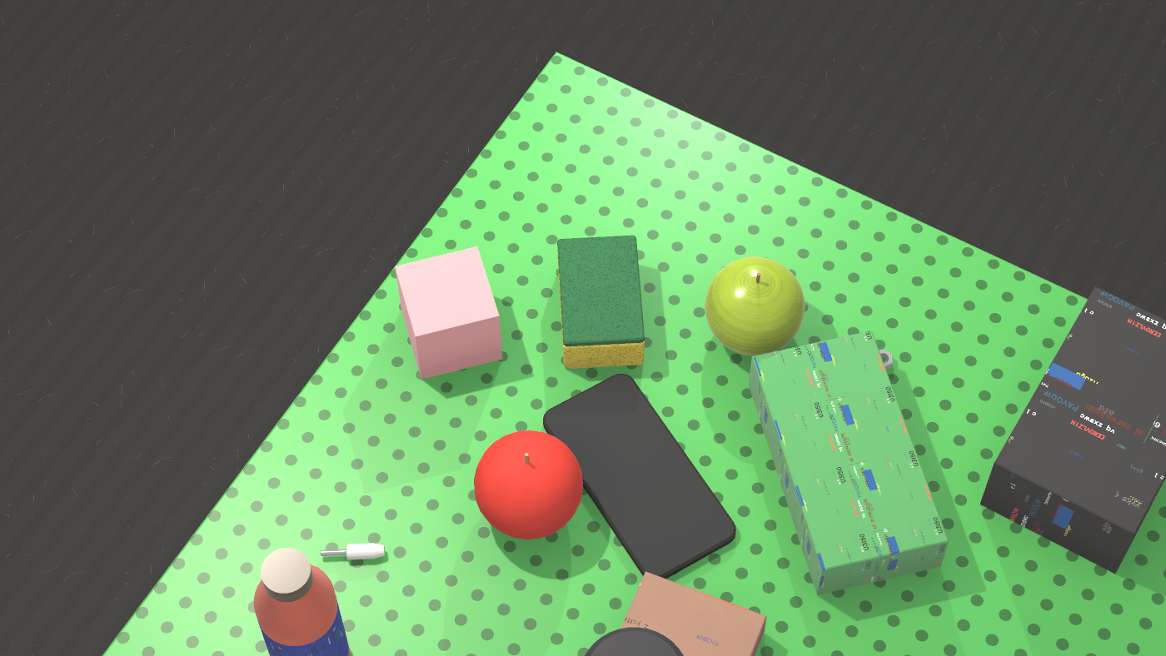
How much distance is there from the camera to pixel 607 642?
4.213 ft

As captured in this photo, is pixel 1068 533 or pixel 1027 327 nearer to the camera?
pixel 1068 533

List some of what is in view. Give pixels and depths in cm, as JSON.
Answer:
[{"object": "phone", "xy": [640, 477], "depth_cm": 146.8}, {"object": "sponge", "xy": [600, 301], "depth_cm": 150.6}]

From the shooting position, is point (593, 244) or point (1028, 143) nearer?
point (593, 244)

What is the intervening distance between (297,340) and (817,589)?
1.02 m

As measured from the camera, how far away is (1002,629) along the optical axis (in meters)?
1.42

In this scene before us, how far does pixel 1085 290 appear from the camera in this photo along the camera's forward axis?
234.3cm

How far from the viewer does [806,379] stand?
1.47 meters

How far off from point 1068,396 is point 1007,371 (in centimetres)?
8.7

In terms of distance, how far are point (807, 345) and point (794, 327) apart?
0.02m

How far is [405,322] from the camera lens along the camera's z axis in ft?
5.05

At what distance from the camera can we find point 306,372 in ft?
7.54

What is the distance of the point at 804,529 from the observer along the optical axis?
4.683 ft

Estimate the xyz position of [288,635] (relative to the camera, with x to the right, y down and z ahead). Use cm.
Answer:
(-18.0, 18.8, 131.2)

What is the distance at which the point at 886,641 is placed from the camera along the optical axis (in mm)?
1414

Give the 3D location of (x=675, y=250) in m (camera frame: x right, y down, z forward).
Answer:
(0.067, -0.057, 1.573)

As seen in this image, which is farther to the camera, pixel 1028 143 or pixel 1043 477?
pixel 1028 143

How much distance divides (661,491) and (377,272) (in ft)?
3.14
